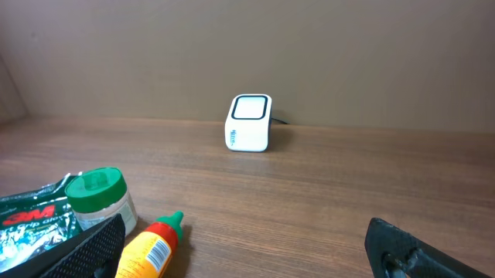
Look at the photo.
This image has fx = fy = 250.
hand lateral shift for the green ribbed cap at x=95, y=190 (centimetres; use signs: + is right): -18
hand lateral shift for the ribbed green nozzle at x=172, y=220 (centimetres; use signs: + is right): -9
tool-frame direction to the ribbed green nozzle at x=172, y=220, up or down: down
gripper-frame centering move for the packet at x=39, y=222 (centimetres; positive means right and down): [-29, 18]
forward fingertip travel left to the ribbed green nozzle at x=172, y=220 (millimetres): 170
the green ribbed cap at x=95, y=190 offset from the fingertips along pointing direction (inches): 7
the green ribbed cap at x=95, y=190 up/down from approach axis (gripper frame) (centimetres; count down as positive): 11
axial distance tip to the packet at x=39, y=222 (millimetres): 194
